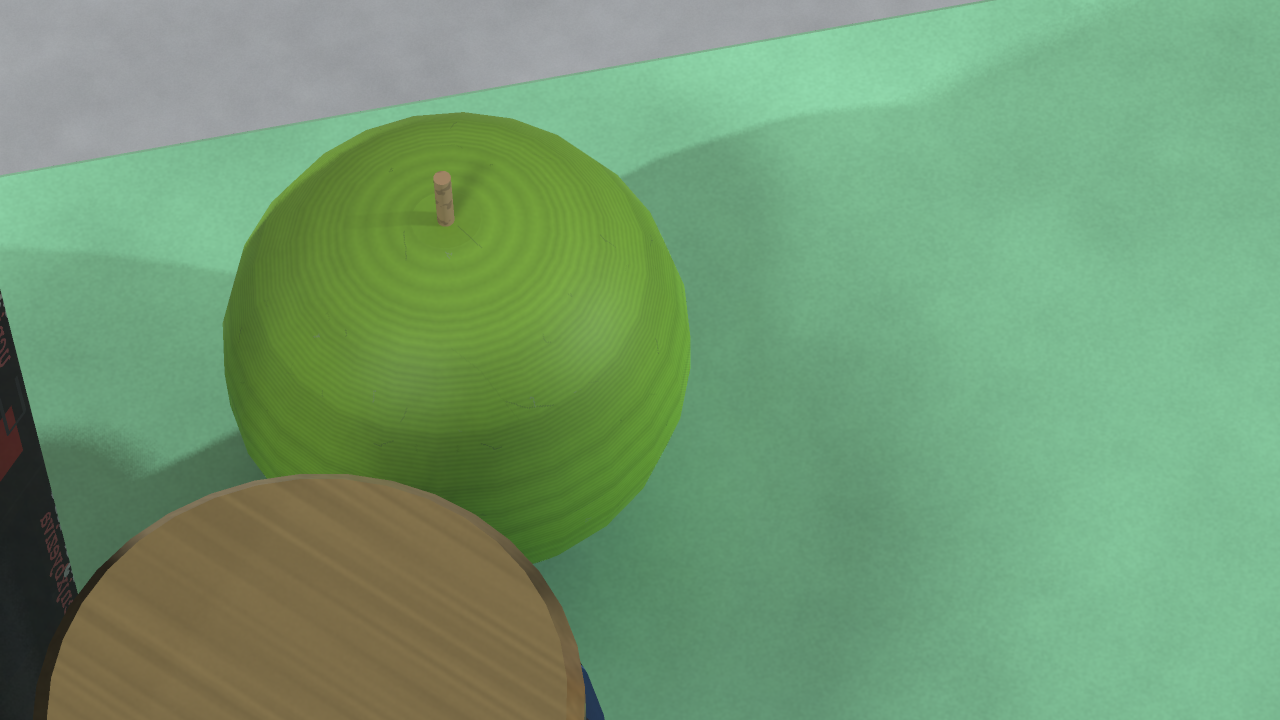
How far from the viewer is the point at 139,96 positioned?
1777mm

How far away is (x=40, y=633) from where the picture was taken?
0.546 meters

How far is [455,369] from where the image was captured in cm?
57.5

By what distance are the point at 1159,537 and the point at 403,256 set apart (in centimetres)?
13.1

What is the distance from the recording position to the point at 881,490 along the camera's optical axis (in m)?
0.632

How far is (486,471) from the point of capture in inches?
22.82

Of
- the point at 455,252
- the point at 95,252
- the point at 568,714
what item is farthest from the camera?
the point at 95,252

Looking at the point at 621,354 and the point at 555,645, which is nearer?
the point at 555,645

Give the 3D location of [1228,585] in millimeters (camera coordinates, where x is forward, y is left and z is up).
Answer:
(622, -91, -35)

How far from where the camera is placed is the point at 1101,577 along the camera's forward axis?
2.043 feet

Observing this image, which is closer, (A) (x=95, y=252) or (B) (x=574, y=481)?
(B) (x=574, y=481)

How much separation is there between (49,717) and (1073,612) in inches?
8.07

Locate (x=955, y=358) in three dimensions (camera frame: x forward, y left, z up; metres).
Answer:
(0.646, -0.051, 0.000)

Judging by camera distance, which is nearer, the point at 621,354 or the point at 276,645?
the point at 276,645

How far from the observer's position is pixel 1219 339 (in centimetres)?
64.7

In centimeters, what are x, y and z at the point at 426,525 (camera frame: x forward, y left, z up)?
(47.9, 2.5, -2.0)

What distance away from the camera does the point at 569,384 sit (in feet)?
1.901

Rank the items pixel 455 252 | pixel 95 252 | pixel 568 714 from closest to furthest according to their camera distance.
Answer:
pixel 568 714 < pixel 455 252 < pixel 95 252

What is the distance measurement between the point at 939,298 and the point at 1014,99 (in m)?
0.043

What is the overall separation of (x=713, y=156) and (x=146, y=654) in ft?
0.729

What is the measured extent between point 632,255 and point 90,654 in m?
0.146

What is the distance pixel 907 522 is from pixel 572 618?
5.5 cm

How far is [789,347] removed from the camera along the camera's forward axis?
64.7 centimetres
